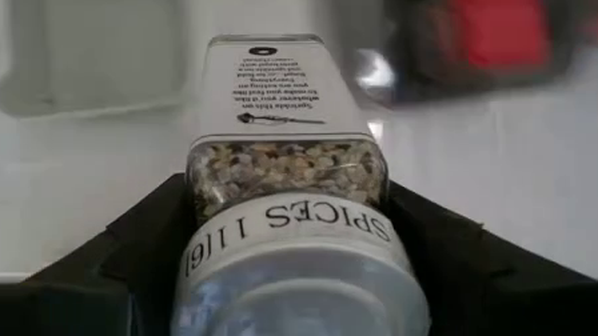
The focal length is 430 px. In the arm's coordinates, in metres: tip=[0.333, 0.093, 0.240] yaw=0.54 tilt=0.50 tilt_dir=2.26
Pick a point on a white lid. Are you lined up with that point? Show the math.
White lid: at (301, 291)
Going straight down, the gripper lands at: (279, 192)
Offset right in the picture ~ 0.003 m
Offset up in the picture ~ -0.016 m
Picture right, in the arm's axes = (cos(yaw), sin(yaw)) = (cos(0.54), sin(0.54)) = (0.858, 0.514)
Picture up, in the arm's axes = (-sin(yaw), cos(yaw)) = (-0.514, 0.858)
Move = offset right * picture right + offset up * picture up = 0.003 * (0.858, 0.514) + (-0.016) * (-0.514, 0.858) = (0.011, -0.012) m
Target = tip + move = (0.333, 0.093) + (0.011, -0.012) = (0.344, 0.081) m
Length of the move = sqrt(0.011**2 + (-0.012)**2) = 0.016 m
Lined up (within 0.02 m)? 0.016 < 0.02, so yes
